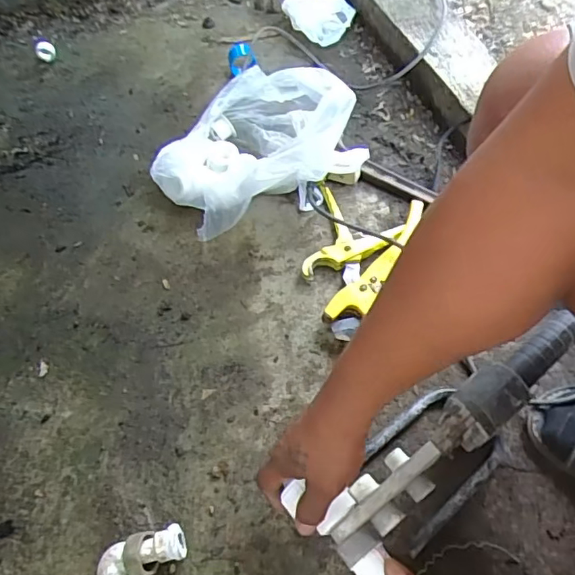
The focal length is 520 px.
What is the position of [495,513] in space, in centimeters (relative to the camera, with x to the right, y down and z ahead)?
(21.7, 23.6, 54.0)

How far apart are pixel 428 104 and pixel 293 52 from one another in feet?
0.91

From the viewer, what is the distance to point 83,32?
38.94 inches

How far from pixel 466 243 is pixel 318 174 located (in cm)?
44.3

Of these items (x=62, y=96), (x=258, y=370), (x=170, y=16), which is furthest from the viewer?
(x=170, y=16)

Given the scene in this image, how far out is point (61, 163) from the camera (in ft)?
2.69

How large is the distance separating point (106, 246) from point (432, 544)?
1.811 feet

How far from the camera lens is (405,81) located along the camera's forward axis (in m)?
0.89

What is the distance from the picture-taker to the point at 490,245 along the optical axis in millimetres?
290

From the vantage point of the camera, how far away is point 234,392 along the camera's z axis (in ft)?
2.00

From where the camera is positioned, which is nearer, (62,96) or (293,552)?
(293,552)

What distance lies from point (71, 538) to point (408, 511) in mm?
349

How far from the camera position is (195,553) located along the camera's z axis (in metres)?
0.52

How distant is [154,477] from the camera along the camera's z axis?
0.56 meters

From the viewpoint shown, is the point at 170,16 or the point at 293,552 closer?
the point at 293,552

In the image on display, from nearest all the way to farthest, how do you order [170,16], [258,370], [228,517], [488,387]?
[488,387] → [228,517] → [258,370] → [170,16]

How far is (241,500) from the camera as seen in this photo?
0.55 m

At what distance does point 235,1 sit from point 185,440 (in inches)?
34.54

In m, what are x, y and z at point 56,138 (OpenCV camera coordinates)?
(-0.379, -0.244, 0.847)

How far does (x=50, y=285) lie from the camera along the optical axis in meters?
0.69

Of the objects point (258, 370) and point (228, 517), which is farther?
point (258, 370)

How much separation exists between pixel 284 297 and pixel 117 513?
1.039 ft

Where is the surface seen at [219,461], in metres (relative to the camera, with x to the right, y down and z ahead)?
(-0.074, 0.191, 0.567)
